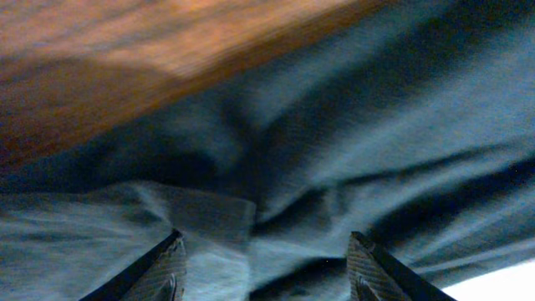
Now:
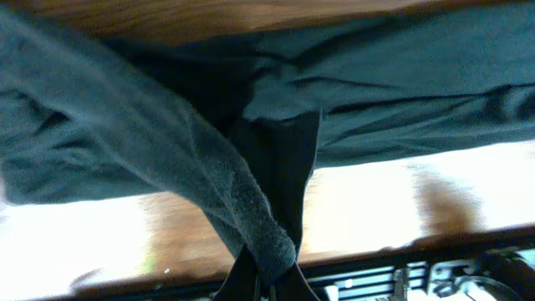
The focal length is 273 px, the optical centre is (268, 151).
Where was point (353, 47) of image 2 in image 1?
[376, 88]
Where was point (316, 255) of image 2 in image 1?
out of view
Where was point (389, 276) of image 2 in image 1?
out of view
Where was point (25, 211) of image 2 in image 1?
out of view
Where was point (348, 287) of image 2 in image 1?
out of view
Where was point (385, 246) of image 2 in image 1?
out of view
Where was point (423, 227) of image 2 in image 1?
out of view
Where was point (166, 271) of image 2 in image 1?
out of view
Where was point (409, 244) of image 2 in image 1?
out of view
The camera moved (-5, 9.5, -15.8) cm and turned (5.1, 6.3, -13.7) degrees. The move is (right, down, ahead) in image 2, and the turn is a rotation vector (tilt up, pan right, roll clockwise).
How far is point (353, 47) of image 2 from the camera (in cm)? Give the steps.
In image 1: (376, 88)
Lens distortion: small
Without the rotation = (376, 88) rotated by (-5.1, -6.3, 13.7) degrees = (350, 137)
Shift in y = 137 - 47 = 90 px
Pixels from centre = 137 - 151 = -14 px
Depth = (focal length * move down - pixels from centre * move ahead) / shift = (273 * 9.5 - (-14) * (-15.8)) / 90 = (2593.5 - 221.2) / 90 = 2372.3 / 90 = 26.4 cm
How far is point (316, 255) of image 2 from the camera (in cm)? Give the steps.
In image 1: out of view, so can't triangulate
Depth: about 37.1 cm
